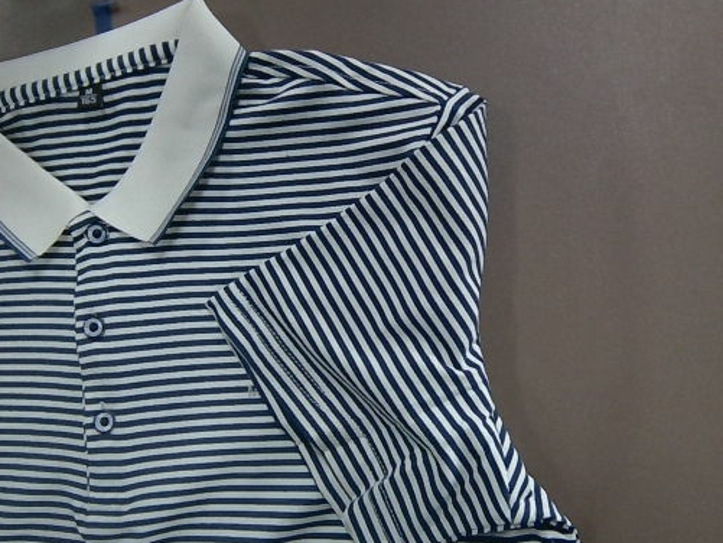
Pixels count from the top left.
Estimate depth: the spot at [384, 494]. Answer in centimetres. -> 30.8
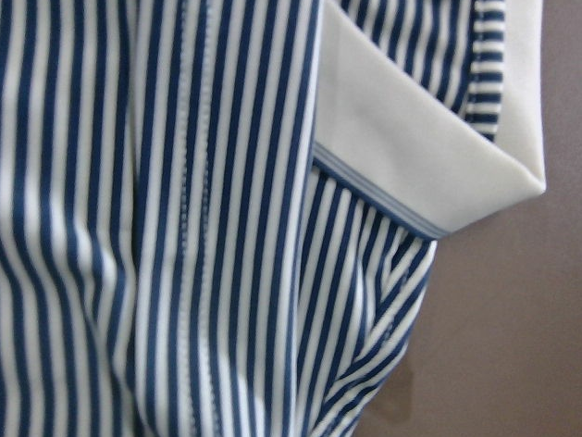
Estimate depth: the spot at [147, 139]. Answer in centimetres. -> 12.3
